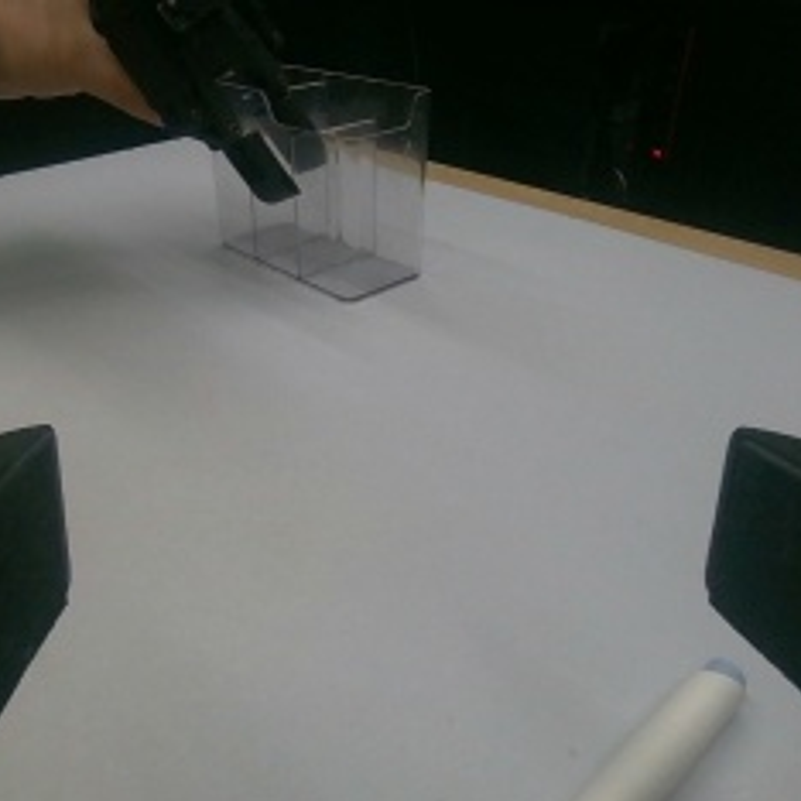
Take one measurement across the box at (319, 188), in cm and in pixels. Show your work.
Actual size ≈ 11.7 cm
Opposite edges: (314, 284), (326, 72)
Apparent size = sqrt((326 - 314)^2 + (284 - 72)^2) = 212 px
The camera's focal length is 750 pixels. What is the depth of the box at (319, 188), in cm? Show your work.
Depth = focal length * actual size / apparent size = 750 * 11.7 / 212 = 41.4 cm
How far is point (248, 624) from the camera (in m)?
0.218
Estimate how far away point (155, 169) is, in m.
0.651
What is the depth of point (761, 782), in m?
0.174
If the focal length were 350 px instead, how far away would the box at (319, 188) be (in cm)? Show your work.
Depth = focal length * actual size / apparent size = 350 * 11.7 / 212 = 19.3 cm
